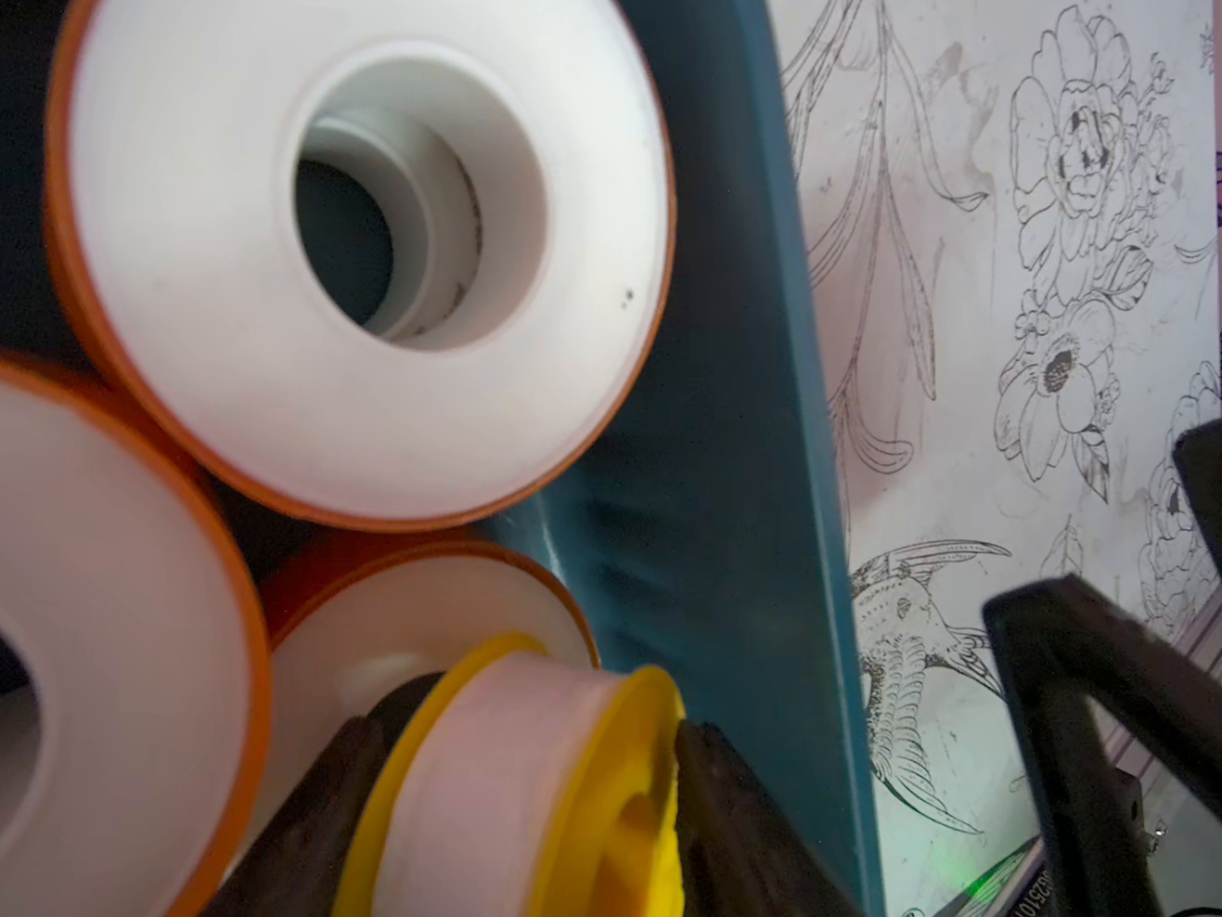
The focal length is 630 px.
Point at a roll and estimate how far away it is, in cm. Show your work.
Location: (364, 17)
Edge pixels: (46, 193), (671, 193)
Span in the image = 671 - 46 = 625 px
Actual span ≈ 7.0 cm
Distance from the camera = focal length × actual span / span in the image = 630 × 7.0 / 625 = 7.1 cm
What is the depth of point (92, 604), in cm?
5.8
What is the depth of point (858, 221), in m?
0.187
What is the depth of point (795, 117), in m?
0.170
